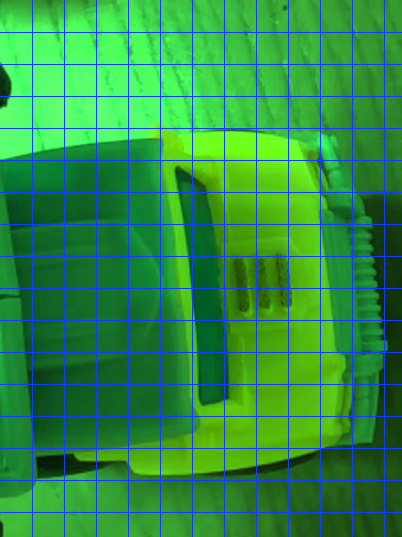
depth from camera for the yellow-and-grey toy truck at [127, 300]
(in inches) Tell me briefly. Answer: The camera is 2.8 in from the yellow-and-grey toy truck at [127, 300].
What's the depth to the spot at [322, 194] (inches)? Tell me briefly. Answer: 3.7 in from the camera.
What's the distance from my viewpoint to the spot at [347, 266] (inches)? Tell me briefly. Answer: Looks like 3.9 in.
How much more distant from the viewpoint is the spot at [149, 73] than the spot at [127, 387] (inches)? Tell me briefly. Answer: I'd say 3.0 in.
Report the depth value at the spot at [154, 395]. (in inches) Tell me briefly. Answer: The depth is 2.8 in.
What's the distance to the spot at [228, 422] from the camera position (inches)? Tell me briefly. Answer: 3.3 in from the camera.
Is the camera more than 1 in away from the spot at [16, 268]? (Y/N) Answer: Y
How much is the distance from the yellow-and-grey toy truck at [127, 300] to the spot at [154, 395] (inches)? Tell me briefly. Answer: About 0.5 in.
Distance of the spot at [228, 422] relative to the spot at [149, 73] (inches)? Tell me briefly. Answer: It's about 3.8 in.
